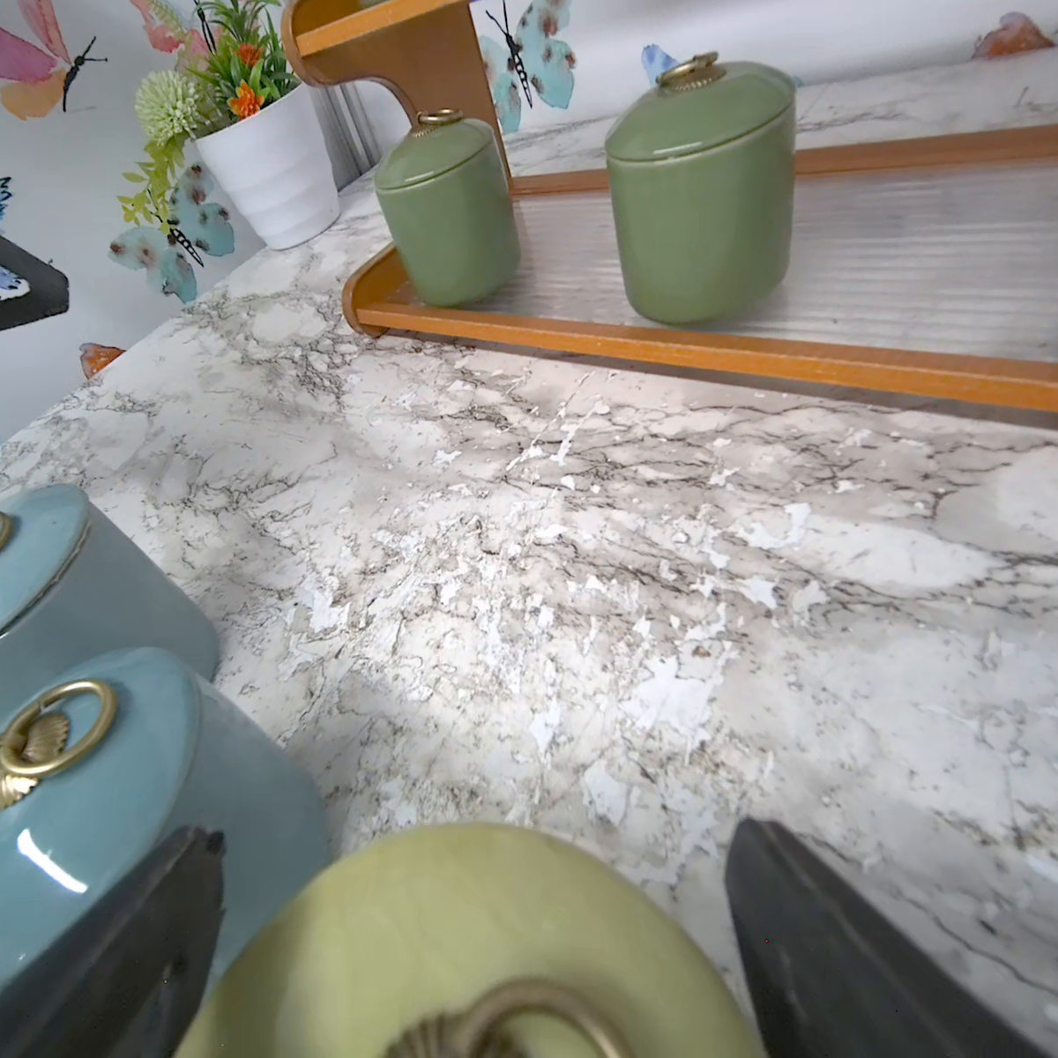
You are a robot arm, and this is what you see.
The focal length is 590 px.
How wide is the green canister located at x=701, y=141 where the fingers would close on it, in cm? Use a full sentence.
Answer:
Width-wise, the green canister located at x=701, y=141 comes in at 7.2 centimetres.
